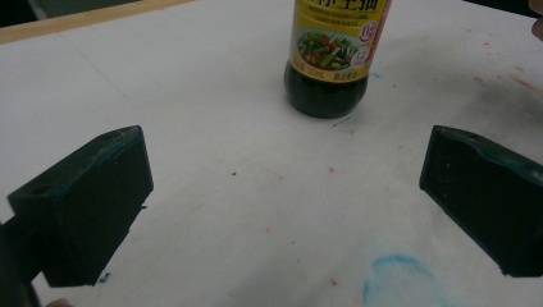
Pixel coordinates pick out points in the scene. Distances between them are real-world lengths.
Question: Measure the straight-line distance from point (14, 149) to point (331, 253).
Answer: 20.8 cm.

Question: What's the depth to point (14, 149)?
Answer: 17.8 cm.

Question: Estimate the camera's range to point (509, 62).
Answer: 30.6 cm.

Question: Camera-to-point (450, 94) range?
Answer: 25.6 cm.

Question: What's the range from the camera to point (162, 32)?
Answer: 31.2 cm.

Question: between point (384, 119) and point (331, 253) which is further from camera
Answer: Point (384, 119).

